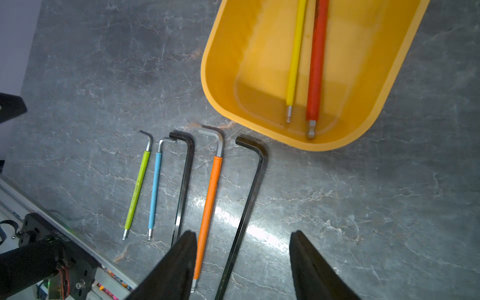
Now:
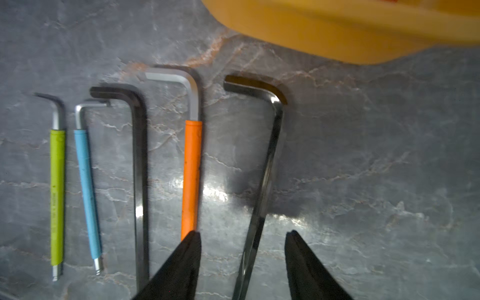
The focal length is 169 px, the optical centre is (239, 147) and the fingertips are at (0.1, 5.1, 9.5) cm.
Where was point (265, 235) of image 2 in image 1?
[249, 229]
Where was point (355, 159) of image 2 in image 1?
[303, 190]
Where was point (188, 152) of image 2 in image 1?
[213, 173]
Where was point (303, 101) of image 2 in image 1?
[276, 154]
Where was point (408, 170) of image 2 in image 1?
[332, 201]
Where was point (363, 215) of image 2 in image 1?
[307, 225]
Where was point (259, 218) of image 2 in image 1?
[246, 217]
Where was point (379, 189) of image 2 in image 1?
[316, 210]
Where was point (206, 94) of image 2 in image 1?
[226, 143]
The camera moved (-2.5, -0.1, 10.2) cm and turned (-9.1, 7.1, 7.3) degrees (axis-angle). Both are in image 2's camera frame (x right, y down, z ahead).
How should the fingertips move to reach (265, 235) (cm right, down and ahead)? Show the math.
Match in image 1: (249, 229)
Lens distortion: small
Corrected for the turn = (249, 229) rotated by (9.1, -7.1, -7.3) degrees = (236, 197)
Shift in y = 197 - 235 = -38 px
Pixels from centre = 197 - 147 = 50 px
Depth = (focal length * move down - pixels from centre * move ahead) / shift = (169 * (-0.1) - 50 * 10.2) / (-38) = (-16.9 - 510) / (-38) = -526.9 / (-38) = 13.9 cm
Right of the camera: about 2.1 cm
Down from the camera: about 6.8 cm
From the fingertips = (right, down, depth) - fingertips = (2.1, 6.8, 13.9) - (0.1, 5.1, 9.5) = (2.0, 1.7, 4.4) cm
Would closing now pinch that exact spot? no
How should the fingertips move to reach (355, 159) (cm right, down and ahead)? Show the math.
Match in image 1: (303, 190)
Lens distortion: small
Corrected for the turn = (303, 190) rotated by (9.1, -7.1, -7.3) degrees = (282, 155)
Shift in x = 282 - 355 = -73 px
Pixels from centre = 282 - 239 = 43 px
Depth = (focal length * move right - pixels from centre * move ahead) / shift = (169 * (-2.5) - 43 * 10.2) / (-73) = (-422.5 - 438.6) / (-73) = -861.1 / (-73) = 11.8 cm
Right of the camera = (x - centre x) * depth / focal length = (355 - 239) * 11.8 / 169 = 8.1 cm
Down from the camera = (y - centre y) * depth / focal length = (159 - 147) * 11.8 / 169 = 0.8 cm
From the fingertips = (right, down, depth) - fingertips = (8.1, 0.8, 11.8) - (0.1, 5.1, 9.5) = (8.0, -4.3, 2.3) cm
Would closing now pinch that exact spot? no
